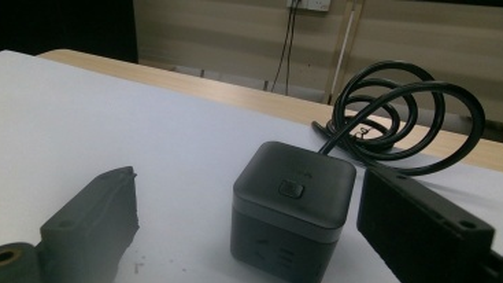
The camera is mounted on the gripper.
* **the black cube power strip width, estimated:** 5.7 centimetres
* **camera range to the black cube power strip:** 14.9 centimetres
